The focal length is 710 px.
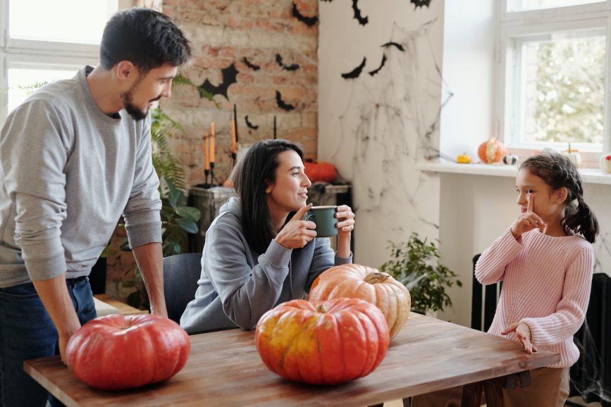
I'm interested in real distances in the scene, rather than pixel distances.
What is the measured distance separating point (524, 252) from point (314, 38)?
2560 mm

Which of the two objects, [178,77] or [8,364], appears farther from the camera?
[178,77]

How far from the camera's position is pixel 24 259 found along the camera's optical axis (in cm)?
145

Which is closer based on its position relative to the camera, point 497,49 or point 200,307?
point 200,307

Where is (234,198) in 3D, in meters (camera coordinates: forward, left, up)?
(2.15, 0.21, 0.02)

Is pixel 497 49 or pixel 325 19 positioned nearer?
pixel 497 49

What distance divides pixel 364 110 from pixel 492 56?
0.78 meters

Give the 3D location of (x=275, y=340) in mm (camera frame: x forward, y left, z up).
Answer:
(1371, 57, -263)

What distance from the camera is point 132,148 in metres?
1.78

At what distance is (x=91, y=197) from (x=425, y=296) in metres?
2.11

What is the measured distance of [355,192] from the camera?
4.14m

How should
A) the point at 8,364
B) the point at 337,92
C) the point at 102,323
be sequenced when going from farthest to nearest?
the point at 337,92, the point at 8,364, the point at 102,323

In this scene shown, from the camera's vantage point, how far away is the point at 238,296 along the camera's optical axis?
187 centimetres

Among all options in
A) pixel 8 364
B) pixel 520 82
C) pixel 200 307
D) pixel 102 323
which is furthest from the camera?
pixel 520 82

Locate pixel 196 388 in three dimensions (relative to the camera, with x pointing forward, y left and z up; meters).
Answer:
(1.35, 0.21, -0.35)

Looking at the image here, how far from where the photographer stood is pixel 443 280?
345cm

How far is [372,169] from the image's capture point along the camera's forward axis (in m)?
4.00

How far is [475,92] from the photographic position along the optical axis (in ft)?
11.8

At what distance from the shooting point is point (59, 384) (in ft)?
4.47

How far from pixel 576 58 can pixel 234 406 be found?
2635 millimetres

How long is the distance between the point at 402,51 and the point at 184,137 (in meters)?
1.28

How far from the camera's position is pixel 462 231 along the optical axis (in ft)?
11.9

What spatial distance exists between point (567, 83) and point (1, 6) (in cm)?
288
